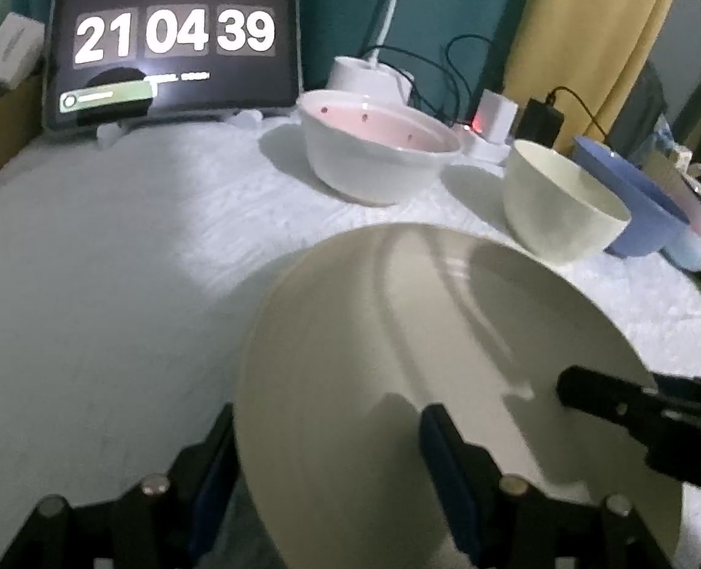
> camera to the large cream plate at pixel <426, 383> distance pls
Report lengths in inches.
About 5.6 inches
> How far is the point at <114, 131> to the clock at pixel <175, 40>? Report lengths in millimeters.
About 102 millimeters
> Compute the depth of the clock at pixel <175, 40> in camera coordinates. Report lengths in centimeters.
About 26.5 centimeters
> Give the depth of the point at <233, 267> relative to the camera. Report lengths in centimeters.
About 18.6 centimeters
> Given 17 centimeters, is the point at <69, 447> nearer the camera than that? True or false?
True
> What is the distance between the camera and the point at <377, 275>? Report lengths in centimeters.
About 16.5 centimeters
